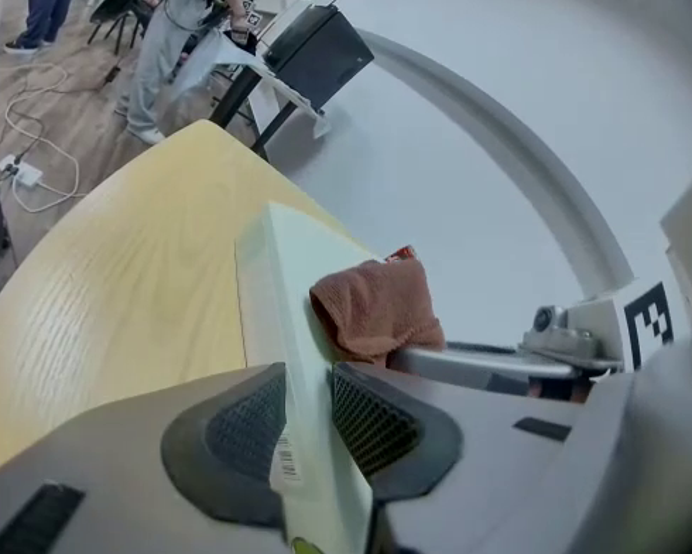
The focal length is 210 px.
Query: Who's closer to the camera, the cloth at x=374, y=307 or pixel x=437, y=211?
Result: The cloth at x=374, y=307.
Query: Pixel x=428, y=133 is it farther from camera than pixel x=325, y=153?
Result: No.
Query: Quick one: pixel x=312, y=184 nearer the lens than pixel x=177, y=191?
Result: No.
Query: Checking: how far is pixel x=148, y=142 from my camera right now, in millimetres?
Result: About 804 mm.
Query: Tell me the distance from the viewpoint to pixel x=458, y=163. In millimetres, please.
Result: About 964 mm.
